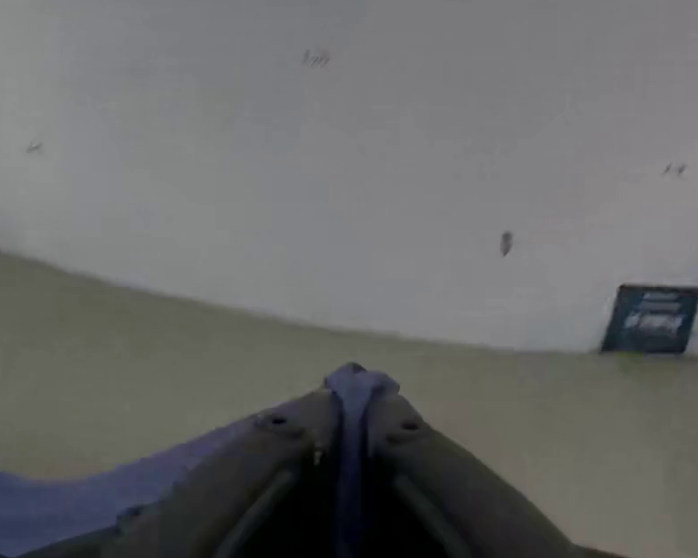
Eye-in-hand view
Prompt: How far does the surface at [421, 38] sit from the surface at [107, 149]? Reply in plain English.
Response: Roughly 24.8 in in a straight line.

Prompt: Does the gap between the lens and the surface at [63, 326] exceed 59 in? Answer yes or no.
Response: no

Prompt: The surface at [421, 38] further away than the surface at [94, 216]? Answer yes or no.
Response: no

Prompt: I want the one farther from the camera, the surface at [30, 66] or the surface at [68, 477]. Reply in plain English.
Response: The surface at [30, 66] is more distant.

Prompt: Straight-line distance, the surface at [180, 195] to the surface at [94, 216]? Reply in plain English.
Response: They're about 9.2 in apart.

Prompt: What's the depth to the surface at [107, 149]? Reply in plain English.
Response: Roughly 35.0 in from the viewpoint.

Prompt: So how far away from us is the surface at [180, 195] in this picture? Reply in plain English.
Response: 35.5 in or so.

